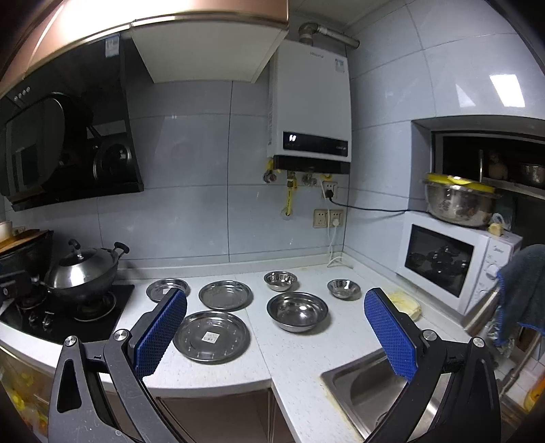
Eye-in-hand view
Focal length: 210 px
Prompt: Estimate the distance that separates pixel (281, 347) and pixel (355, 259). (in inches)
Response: 24.1

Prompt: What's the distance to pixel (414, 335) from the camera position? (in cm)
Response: 6.3

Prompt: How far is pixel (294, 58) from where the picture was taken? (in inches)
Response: 23.5

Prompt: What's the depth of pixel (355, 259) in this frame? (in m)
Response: 0.935

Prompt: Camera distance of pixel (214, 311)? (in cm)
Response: 57.6

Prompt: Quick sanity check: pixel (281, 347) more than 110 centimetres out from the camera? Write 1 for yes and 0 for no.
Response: 0

